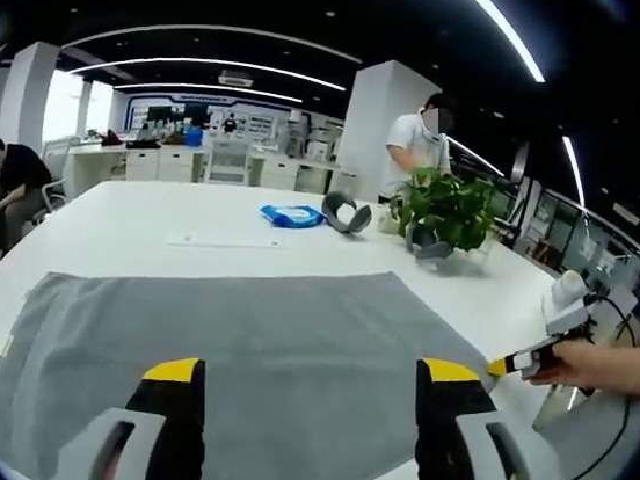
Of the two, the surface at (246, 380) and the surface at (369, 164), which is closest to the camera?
That would be the surface at (246, 380).
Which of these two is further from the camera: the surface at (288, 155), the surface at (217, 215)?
The surface at (288, 155).
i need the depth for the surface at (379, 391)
Approximately 0.24 m.
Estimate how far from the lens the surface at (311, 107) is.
The camera is 5.67 m from the surface at (311, 107).
